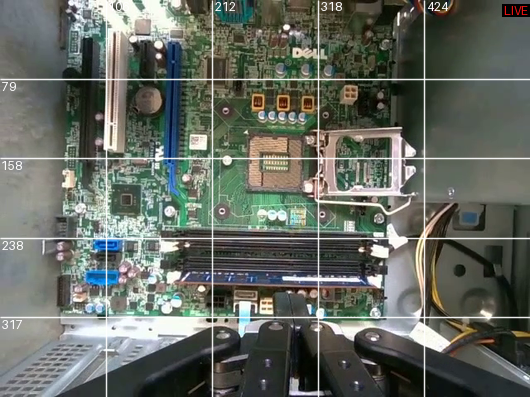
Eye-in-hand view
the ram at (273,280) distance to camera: 22.8 centimeters
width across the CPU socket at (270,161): 4.0 centimeters
